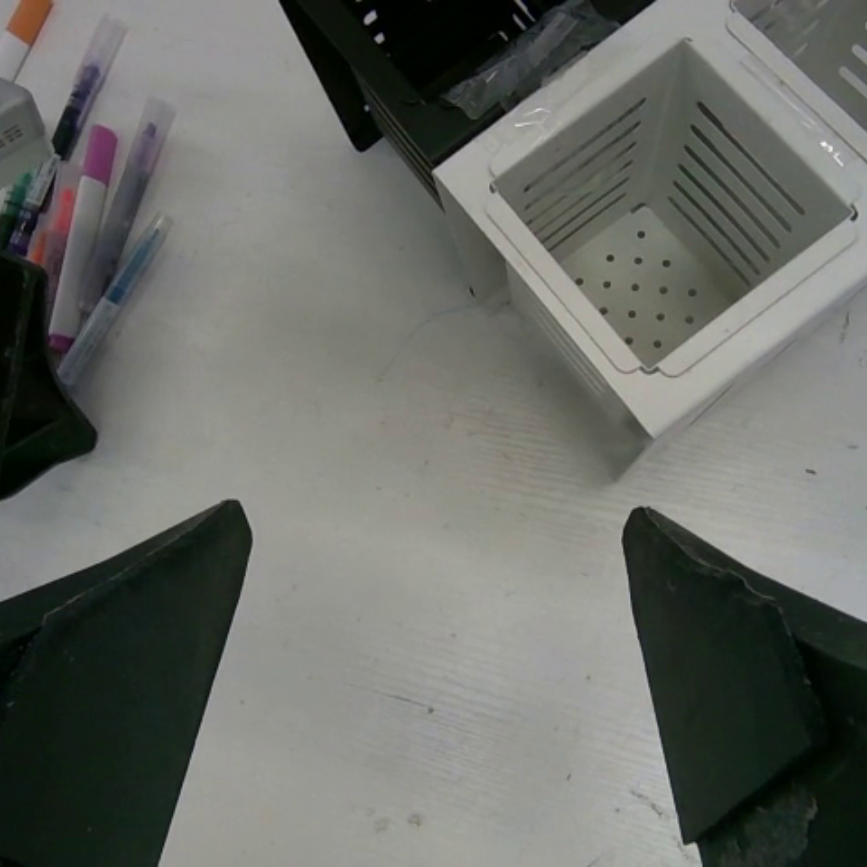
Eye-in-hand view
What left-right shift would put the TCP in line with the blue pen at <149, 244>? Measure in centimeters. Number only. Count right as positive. -16.1
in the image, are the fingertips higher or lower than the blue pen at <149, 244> lower
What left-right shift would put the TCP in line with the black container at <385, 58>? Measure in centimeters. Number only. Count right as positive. -2.0
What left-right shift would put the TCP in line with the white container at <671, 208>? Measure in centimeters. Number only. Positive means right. 9.1
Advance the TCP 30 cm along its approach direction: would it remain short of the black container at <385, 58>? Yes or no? no
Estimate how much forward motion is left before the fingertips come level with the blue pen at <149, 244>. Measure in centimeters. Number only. 23.1
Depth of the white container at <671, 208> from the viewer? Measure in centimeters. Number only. 29.5
